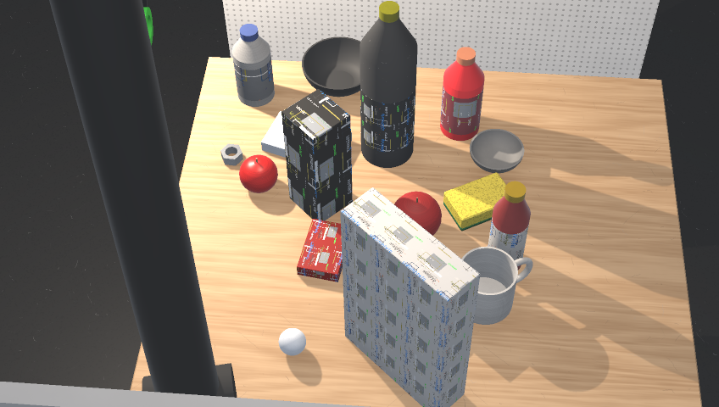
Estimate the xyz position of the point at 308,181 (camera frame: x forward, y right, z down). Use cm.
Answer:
(168.6, -7.9, -3.4)

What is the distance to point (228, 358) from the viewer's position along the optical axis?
5.252ft

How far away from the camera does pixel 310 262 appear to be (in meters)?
1.679

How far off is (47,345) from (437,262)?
4.846 feet

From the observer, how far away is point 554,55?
218.4cm

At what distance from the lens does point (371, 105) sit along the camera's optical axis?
1717mm

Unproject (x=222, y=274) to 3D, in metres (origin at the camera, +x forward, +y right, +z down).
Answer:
(1.693, -0.211, 0.109)

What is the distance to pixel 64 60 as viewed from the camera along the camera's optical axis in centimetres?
312.0

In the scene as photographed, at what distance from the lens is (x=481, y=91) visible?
1.784m

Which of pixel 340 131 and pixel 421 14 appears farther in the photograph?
pixel 421 14

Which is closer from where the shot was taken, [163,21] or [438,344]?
[438,344]

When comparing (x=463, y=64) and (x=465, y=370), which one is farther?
(x=463, y=64)

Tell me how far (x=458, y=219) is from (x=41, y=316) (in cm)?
126.8

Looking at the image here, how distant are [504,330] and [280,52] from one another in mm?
874

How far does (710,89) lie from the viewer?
3.025 metres

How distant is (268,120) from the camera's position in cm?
189.1

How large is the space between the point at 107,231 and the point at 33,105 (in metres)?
0.506
